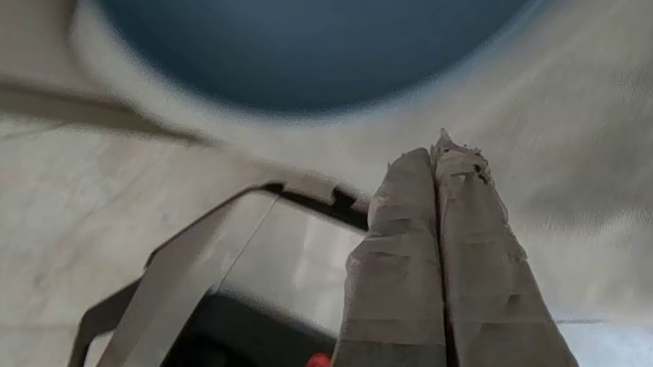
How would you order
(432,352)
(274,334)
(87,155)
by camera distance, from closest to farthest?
(432,352)
(274,334)
(87,155)

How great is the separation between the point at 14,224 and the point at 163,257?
2.065 ft

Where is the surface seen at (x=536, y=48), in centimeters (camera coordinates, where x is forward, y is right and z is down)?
(16.4, 6.5, -4.2)

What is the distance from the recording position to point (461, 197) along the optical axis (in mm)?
103

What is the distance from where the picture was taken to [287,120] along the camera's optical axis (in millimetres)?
193

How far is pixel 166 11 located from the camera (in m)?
0.220

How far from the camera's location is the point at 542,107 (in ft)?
0.547

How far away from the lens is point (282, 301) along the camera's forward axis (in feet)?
1.619

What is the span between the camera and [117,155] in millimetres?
943

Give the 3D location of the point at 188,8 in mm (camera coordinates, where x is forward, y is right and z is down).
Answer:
(219, -52, -67)

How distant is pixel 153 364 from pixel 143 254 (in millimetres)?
384

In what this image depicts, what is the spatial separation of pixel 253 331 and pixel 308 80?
0.359 metres

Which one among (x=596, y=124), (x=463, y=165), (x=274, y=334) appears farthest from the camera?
(x=274, y=334)

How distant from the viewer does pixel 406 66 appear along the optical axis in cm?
18.1

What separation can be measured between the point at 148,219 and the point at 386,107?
788 millimetres

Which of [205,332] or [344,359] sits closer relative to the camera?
[344,359]

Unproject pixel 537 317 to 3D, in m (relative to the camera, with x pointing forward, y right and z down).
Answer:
(0.079, 0.032, 0.020)

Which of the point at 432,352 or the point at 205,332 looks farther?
the point at 205,332

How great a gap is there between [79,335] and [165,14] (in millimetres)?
527

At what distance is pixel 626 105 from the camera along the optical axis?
15.5cm

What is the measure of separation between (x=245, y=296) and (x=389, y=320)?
1.461 ft

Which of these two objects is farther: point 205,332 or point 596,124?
point 205,332

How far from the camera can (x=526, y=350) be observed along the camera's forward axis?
7.4 centimetres
